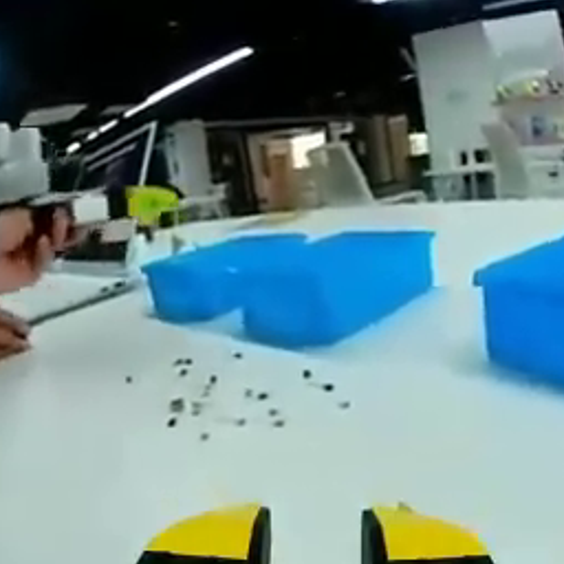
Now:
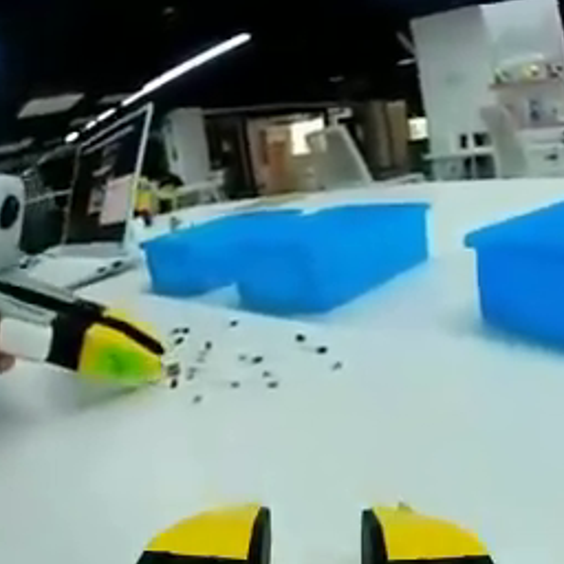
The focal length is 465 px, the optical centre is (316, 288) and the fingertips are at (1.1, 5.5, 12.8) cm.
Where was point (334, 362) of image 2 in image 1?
[341, 401]
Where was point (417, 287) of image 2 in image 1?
[422, 318]
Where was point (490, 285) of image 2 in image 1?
[497, 324]
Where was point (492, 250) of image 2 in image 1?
[500, 288]
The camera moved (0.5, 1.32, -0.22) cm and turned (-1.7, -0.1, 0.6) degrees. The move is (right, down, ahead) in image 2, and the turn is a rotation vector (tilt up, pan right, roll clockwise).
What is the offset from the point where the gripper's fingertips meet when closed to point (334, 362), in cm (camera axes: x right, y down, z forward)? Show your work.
Same point in image 1: (341, 401)
Lens distortion: too large to triangulate
Estimated depth ≈ 26.2 cm
Right of the camera = (x - centre x) × depth / focal length = (334 - 316) × 26.2 / 465 = 1.0 cm
Down from the camera = (y - centre y) × depth / focal length = (362 - 288) × 26.2 / 465 = 4.2 cm
Offset = (right, down, depth) - fingertips = (1.0, 4.2, 26.2) - (1.1, 5.5, 12.8) = (-0.1, -1.3, 13.4) cm
Between the fingers? no
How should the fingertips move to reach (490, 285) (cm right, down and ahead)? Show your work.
Same point in image 1: (497, 324)
Lens distortion: too large to triangulate
Estimated depth ≈ 26.2 cm
Right of the camera ≈ 10.3 cm
Down from the camera ≈ -0.2 cm
Offset = (right, down, depth) - fingertips = (10.3, -0.2, 26.2) - (1.1, 5.5, 12.8) = (9.2, -5.7, 13.4) cm
Between the fingers? no
